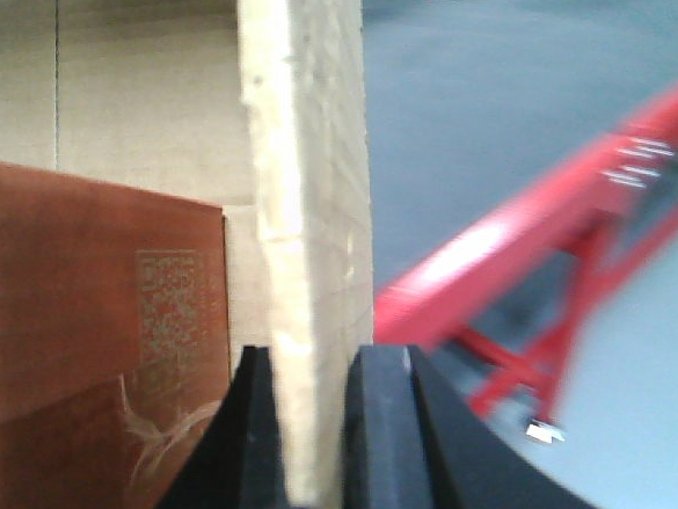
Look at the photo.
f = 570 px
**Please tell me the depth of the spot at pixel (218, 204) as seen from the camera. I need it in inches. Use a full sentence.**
The z-distance from the camera to the spot at pixel (218, 204) is 10.8 inches.

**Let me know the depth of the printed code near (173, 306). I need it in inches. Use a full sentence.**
Relative to the camera, the printed code near (173, 306) sits at a depth of 8.5 inches.

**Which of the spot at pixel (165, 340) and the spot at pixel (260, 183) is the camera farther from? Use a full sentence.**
Comparing the spot at pixel (165, 340) with the spot at pixel (260, 183), the object at greater depth is the spot at pixel (165, 340).

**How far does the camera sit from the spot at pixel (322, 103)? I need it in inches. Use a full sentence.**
The spot at pixel (322, 103) has a depth from the camera of 3.8 inches.

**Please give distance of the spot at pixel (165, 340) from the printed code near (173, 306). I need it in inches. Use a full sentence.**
The segment joining the spot at pixel (165, 340) and the printed code near (173, 306) has a length of 0.5 inches.

